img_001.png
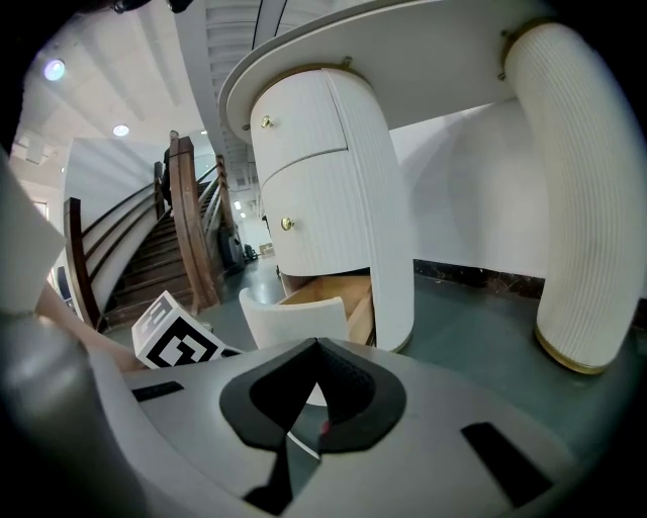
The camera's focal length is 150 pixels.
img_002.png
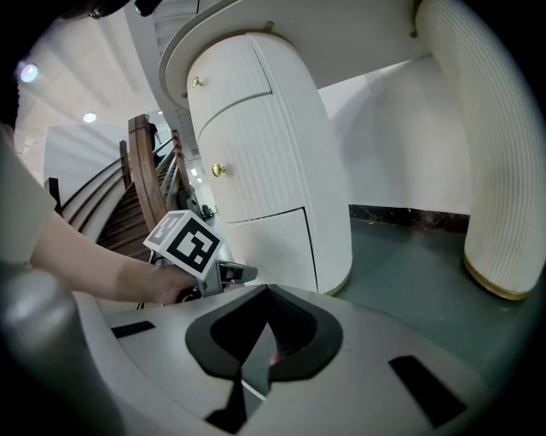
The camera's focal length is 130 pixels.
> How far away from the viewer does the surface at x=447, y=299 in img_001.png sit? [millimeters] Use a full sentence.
The photo places the surface at x=447, y=299 in img_001.png at a depth of 499 millimeters.
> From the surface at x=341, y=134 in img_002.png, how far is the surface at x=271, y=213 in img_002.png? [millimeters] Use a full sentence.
The estimated distance from the surface at x=271, y=213 in img_002.png to the surface at x=341, y=134 in img_002.png is 778 millimeters.
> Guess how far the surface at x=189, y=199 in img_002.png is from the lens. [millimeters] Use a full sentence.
The z-distance from the camera to the surface at x=189, y=199 in img_002.png is 2582 millimeters.
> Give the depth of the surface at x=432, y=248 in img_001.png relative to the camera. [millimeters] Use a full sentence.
Measured from the camera, the surface at x=432, y=248 in img_001.png is 708 millimeters away.
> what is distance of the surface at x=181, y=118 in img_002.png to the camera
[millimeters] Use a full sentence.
From the lens, the surface at x=181, y=118 in img_002.png is about 2328 millimeters away.
